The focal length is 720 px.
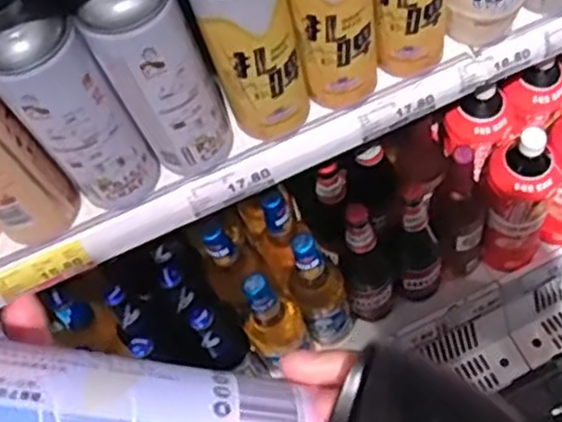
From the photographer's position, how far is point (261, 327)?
88.9 cm

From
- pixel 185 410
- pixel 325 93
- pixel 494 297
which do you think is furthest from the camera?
pixel 494 297

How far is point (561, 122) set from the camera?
2.842 ft

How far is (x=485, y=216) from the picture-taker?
93.5 cm

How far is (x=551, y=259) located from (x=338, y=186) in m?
0.38

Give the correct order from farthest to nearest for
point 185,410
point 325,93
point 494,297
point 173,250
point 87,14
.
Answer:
point 494,297 > point 173,250 > point 325,93 > point 87,14 > point 185,410

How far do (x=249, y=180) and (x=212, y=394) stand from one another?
50.0 centimetres

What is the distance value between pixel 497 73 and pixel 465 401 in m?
0.59

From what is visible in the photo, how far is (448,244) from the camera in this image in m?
0.95

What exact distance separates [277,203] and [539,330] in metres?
0.49

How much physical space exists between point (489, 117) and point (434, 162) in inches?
3.99

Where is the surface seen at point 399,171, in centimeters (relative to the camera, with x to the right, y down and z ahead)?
(16.5, -5.5, 98.2)

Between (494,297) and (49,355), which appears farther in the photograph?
(494,297)

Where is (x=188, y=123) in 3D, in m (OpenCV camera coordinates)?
(-0.081, -0.079, 0.669)

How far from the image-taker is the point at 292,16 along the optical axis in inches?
25.10

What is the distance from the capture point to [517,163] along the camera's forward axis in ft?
2.77

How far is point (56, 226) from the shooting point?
0.71 metres

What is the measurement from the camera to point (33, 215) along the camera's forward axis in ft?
2.25

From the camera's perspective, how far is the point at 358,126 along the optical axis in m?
0.75

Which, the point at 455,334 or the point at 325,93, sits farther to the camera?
the point at 455,334

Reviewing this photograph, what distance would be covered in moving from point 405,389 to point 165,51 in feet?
1.42

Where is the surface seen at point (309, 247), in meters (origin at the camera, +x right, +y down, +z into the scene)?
(0.035, 0.043, 0.829)

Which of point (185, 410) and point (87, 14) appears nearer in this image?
point (185, 410)
